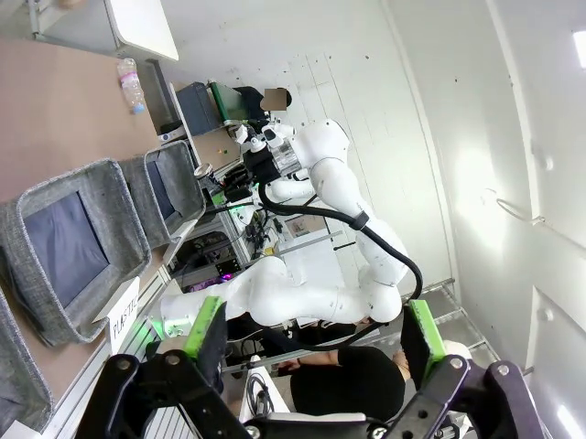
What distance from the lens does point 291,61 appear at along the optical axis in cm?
336.3

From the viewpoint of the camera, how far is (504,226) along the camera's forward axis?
239.8cm

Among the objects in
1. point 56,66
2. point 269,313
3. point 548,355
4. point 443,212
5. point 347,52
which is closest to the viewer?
point 56,66

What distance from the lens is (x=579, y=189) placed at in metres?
1.36

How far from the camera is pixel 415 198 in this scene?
383.3 centimetres

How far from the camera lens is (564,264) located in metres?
1.64

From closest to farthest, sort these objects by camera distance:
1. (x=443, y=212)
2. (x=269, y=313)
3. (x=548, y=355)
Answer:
(x=269, y=313), (x=548, y=355), (x=443, y=212)

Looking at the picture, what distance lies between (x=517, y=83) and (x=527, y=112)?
188 millimetres

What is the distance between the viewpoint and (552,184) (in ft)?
5.27

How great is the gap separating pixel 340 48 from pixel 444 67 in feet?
4.20

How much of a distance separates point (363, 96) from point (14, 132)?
11.688ft

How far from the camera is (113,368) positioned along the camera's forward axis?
0.294 feet

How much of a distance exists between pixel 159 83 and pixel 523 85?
3.40 m

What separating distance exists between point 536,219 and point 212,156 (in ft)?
7.43

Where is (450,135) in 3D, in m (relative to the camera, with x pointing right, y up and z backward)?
(1.550, 0.869, -2.936)

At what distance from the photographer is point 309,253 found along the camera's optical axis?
213.6cm

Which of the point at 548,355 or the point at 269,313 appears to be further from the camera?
the point at 548,355

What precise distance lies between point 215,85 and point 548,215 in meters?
2.31

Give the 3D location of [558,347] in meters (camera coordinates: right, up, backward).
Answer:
(2.048, -0.954, -1.837)

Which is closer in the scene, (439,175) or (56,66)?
(56,66)

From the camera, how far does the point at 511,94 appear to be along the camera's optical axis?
5.563ft

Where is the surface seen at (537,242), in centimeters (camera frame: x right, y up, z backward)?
(176.0, -13.4, -194.3)
